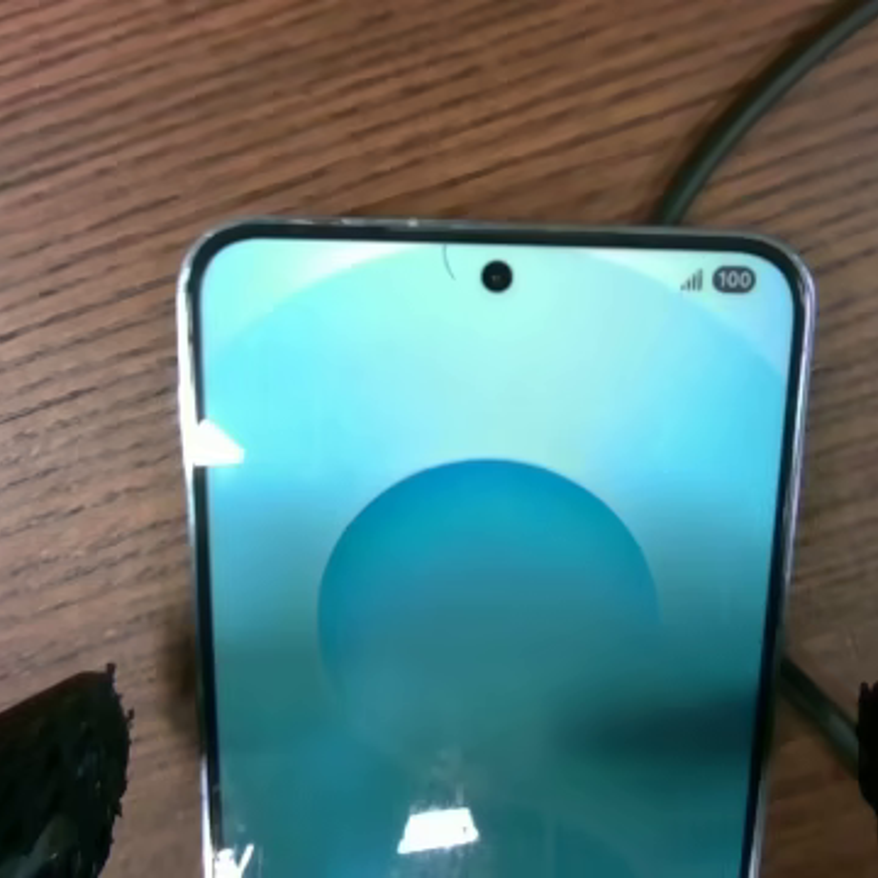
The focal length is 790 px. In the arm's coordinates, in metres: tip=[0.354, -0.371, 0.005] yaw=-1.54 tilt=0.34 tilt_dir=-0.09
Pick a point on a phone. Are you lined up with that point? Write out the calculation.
Phone: pixel (496, 608)
Spot straight below the gripper: (500, 715)
Offset right in the image ~ -0.001 m
Offset up in the image ~ 0.014 m
Image right, in the arm's axes = (cos(yaw), sin(yaw)) = (cos(-1.54), sin(-1.54)) = (0.031, -1.000)
Image up, in the arm's axes = (-sin(yaw), cos(yaw)) = (1.000, 0.031)
Move = offset right * image right + offset up * image up = -0.001 * (0.031, -1.000) + 0.014 * (1.000, 0.031) = (0.014, 0.001) m
New position = tip + move = (0.354, -0.371) + (0.014, 0.001) = (0.368, -0.370) m
Length of the move = sqrt(0.014**2 + 0.001**2) = 0.014 m
Lined up (within 0.02 m)? 0.014 < 0.02, so yes
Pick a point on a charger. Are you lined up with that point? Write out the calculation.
Charger: pixel (723, 142)
Spot straight below the gripper: (500, 715)
Offset right in the image ~ 0.027 m
Offset up in the image ~ 0.070 m
Image right, in the arm's axes = (cos(yaw), sin(yaw)) = (cos(-1.54), sin(-1.54)) = (0.031, -1.000)
Image up, in the arm's axes = (-sin(yaw), cos(yaw)) = (1.000, 0.031)
Move = offset right * image right + offset up * image up = 0.027 * (0.031, -1.000) + 0.070 * (1.000, 0.031) = (0.071, -0.025) m
New position = tip + move = (0.354, -0.371) + (0.071, -0.025) = (0.425, -0.396) m
Length of the move = sqrt(0.071**2 + (-0.025)**2) = 0.075 m
Lined up (within 0.02 m)? 0.075 >= 0.02, so no
